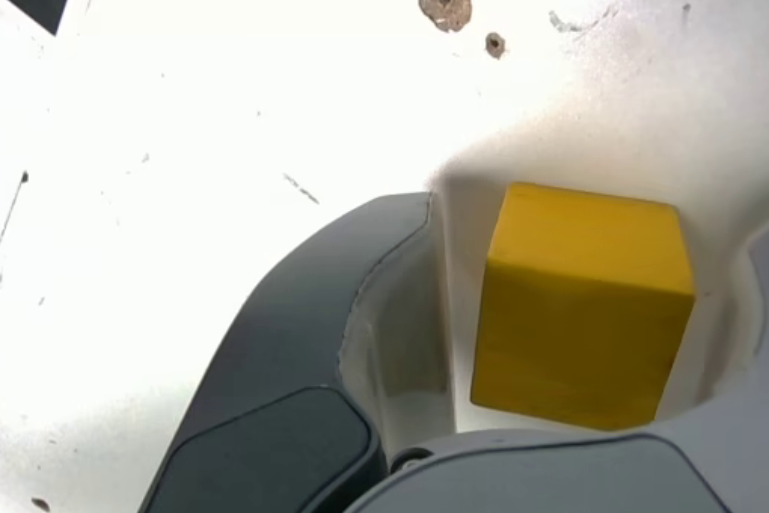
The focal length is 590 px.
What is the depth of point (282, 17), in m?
0.141
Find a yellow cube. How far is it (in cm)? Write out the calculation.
Position in the image: (582, 305)
Opposite edges: (481, 294), (686, 325)
Apparent span = sqrt((686 - 481)^2 + (325 - 294)^2) = 207 px
Real span: about 4.0 cm
Distance from the camera = focal length * real span / apparent span = 590 * 4.0 / 207 = 11.4 cm
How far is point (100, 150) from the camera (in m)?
0.174
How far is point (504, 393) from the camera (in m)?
0.130
